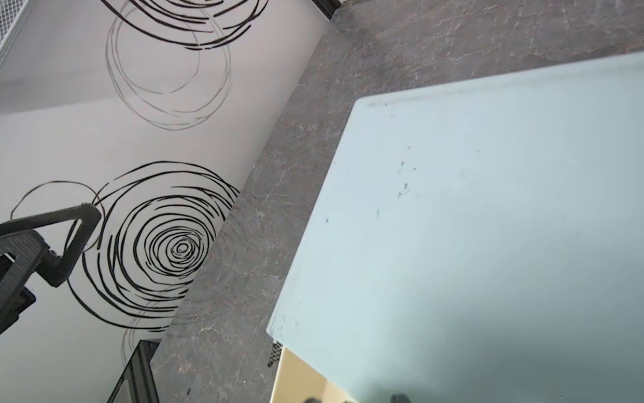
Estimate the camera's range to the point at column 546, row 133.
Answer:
Approximately 10.9 centimeters.
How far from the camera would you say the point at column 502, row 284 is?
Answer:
10.1 centimeters from the camera.
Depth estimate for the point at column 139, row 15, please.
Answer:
Roughly 58.9 centimeters.
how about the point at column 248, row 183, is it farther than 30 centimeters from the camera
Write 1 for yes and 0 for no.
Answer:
1
